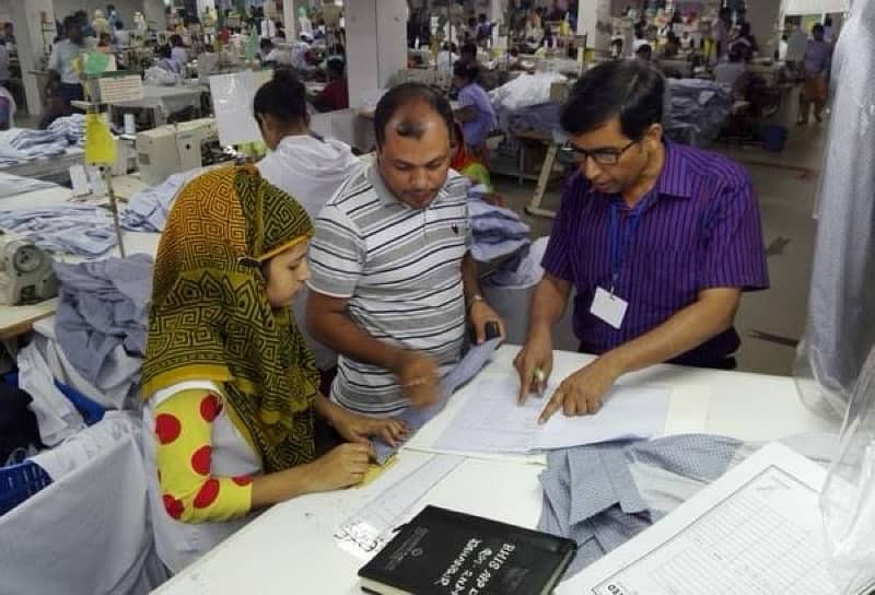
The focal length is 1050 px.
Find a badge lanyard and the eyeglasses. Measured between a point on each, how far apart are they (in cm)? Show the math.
Badge lanyard: at (620, 242), depth ≈ 222.9 cm
Eyeglasses: at (596, 154), depth ≈ 209.2 cm
Gap across the image ≈ 18.2 cm
Depth gap = 222.9 - 209.2 = 13.7 cm
Distance = √(gap across the image² + depth gap²) = √(18.2² + 13.7²) = 22.8 cm
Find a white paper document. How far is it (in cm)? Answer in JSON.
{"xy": [559, 431], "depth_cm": 196.7}
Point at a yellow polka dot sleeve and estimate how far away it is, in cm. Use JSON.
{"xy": [195, 462], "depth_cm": 175.0}
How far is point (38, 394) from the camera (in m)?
2.717
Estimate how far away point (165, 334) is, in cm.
179.0
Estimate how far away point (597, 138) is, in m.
2.068
